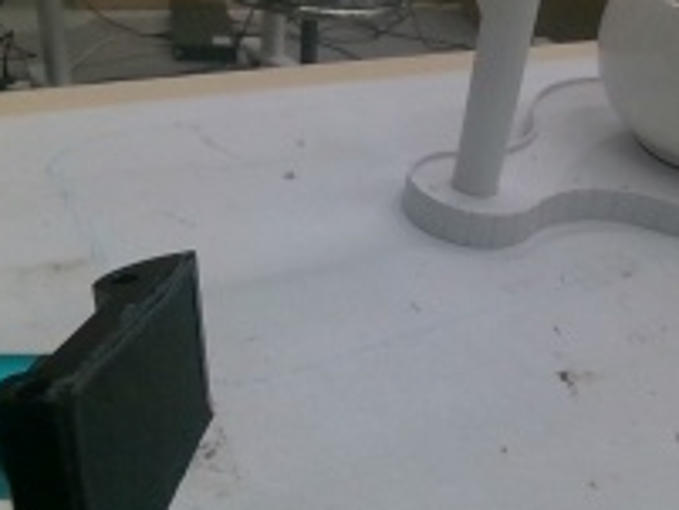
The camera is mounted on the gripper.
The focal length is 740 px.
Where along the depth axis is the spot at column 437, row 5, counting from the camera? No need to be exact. 283 cm
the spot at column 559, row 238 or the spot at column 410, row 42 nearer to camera The spot at column 559, row 238
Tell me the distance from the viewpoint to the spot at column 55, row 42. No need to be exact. 172 cm
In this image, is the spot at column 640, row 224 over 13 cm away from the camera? Yes
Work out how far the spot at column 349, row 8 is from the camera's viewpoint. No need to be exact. 110 cm
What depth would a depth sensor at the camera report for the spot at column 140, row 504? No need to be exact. 8 cm
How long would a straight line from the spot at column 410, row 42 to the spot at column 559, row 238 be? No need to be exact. 225 cm
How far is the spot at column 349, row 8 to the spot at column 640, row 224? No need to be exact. 86 cm
